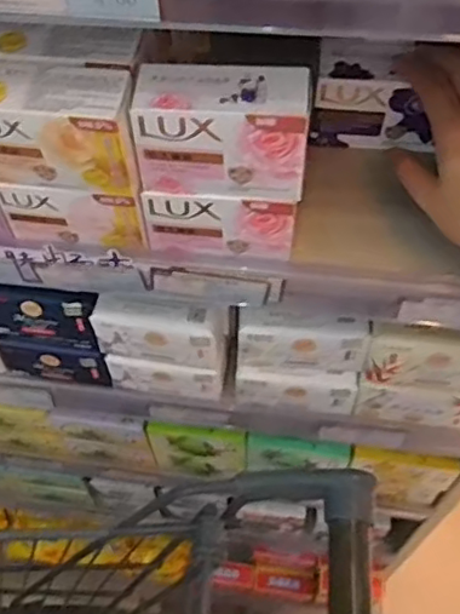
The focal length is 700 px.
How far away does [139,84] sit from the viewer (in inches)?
13.91

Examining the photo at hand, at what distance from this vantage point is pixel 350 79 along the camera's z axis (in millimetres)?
453

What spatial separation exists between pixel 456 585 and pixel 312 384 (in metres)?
1.029

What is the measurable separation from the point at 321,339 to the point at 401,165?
0.159 meters

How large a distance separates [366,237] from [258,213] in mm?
94

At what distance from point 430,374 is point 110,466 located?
44.3 cm

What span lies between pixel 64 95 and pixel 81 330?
0.864 feet

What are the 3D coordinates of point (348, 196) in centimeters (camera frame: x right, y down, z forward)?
(7.9, -7.7, 47.9)

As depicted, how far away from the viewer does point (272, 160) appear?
36.6 cm

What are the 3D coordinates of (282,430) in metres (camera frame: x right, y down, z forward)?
(0.049, 0.116, 0.691)

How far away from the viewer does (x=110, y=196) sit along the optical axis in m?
0.403

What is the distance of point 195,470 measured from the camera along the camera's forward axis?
0.821 m

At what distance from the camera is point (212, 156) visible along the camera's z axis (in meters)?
0.367

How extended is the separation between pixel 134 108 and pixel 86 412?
431mm

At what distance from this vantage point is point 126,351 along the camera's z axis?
1.919ft

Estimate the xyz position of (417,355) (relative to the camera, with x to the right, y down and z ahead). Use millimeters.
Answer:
(138, 34, 540)

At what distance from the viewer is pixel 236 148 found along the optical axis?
0.360 m

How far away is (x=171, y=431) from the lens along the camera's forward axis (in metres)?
0.746
